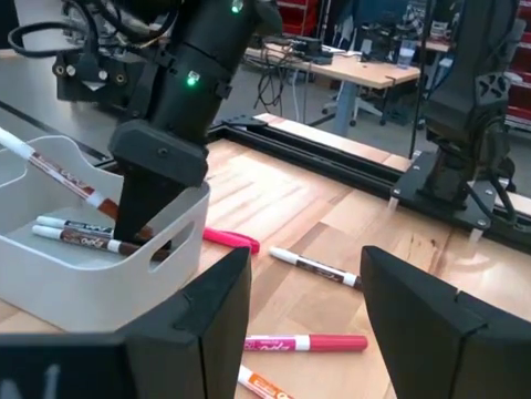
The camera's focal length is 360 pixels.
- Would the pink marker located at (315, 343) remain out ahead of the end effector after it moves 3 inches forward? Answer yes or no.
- yes
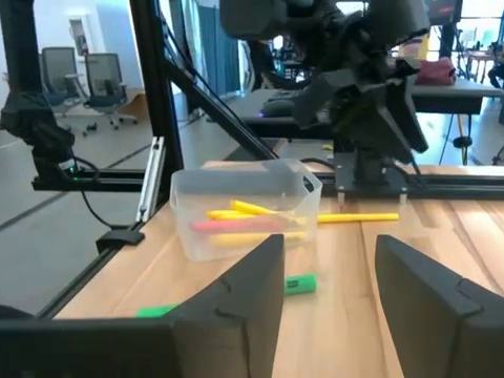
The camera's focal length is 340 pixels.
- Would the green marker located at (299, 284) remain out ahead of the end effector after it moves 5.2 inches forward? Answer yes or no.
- yes
